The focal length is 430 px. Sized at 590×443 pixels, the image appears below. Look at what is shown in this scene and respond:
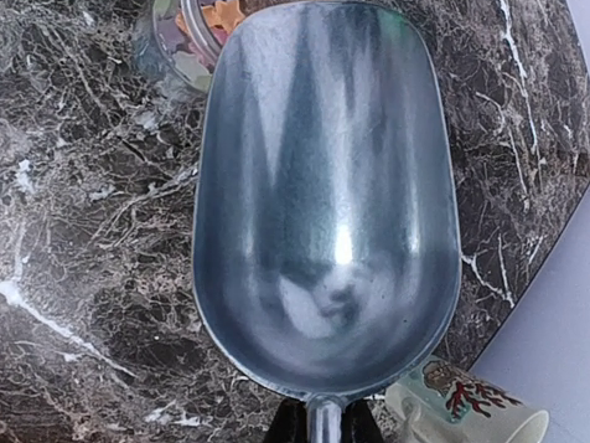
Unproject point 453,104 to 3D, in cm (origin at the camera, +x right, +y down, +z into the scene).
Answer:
(13.5, -10.0, 33.7)

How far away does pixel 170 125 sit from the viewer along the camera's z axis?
23.8 cm

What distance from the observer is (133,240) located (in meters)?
0.24

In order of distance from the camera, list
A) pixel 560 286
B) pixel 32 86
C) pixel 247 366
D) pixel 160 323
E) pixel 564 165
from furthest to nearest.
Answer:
pixel 560 286 → pixel 564 165 → pixel 160 323 → pixel 32 86 → pixel 247 366

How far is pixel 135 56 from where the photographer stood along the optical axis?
0.714 feet

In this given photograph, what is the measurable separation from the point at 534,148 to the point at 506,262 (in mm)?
132

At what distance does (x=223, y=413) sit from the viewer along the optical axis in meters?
0.30

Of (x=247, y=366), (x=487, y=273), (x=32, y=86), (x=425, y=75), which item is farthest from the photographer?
(x=487, y=273)

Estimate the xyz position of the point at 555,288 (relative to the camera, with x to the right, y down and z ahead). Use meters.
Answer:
(0.366, 0.099, 0.517)

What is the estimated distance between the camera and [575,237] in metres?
0.55

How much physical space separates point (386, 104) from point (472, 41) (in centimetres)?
29.8

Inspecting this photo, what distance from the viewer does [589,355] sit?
423mm

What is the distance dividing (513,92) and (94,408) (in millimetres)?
460

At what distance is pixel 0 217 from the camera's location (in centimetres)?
20.3

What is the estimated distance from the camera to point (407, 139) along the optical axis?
10.2 centimetres

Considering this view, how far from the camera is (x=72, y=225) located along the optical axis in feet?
0.74

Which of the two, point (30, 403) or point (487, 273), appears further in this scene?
point (487, 273)

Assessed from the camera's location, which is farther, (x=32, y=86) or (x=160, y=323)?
(x=160, y=323)

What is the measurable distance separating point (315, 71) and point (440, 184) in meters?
0.04

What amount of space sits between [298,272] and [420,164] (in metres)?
0.04

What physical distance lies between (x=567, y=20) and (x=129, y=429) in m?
0.61

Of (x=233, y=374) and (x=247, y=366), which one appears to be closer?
(x=247, y=366)

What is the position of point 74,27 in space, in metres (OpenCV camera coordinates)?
(-0.124, -0.105, 0.197)
